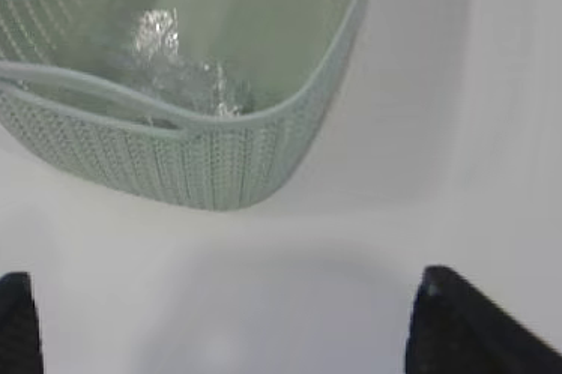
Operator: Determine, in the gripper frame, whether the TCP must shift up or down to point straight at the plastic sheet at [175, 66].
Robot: It's down in the gripper's frame.
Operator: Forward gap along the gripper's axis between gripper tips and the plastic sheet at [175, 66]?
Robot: Looks like 0.202 metres.
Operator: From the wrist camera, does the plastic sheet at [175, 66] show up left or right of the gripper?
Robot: Should be left.
